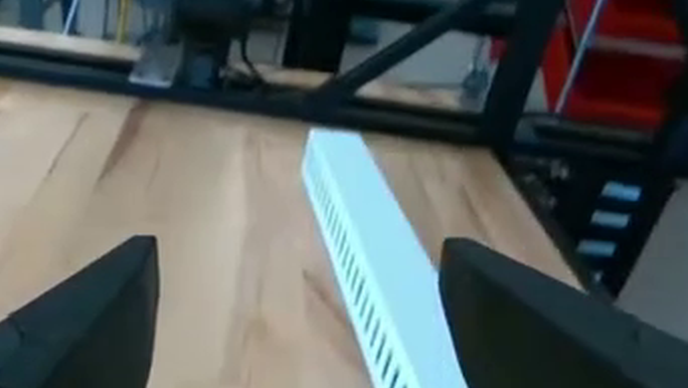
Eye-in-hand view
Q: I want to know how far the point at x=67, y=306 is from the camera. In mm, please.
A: Maybe 75 mm.
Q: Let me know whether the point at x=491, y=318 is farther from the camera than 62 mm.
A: yep
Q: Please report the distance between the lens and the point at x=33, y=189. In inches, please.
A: About 19.5 in.
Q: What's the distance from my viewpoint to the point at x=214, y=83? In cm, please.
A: 70.7 cm, roughly.
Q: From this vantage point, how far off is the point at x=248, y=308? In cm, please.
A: About 44.2 cm.
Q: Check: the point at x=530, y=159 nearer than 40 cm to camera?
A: nope
